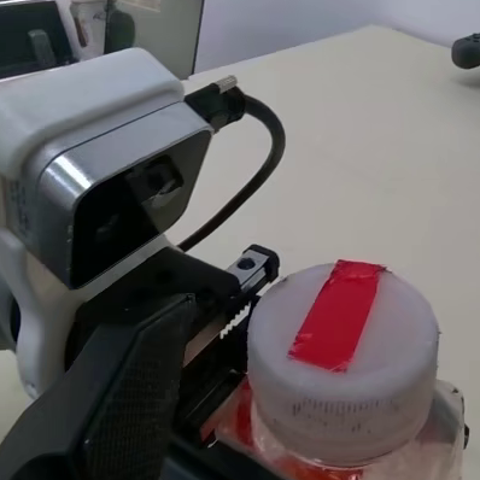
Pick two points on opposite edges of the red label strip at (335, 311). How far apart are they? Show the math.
Real size ~ 1.2 cm
Edges: (314, 303), (365, 323)
Size in the image = sqrt((365 - 314)**2 + (323 - 303)**2) = 55 px
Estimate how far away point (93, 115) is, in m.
0.101
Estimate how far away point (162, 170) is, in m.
0.111
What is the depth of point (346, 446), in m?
0.095
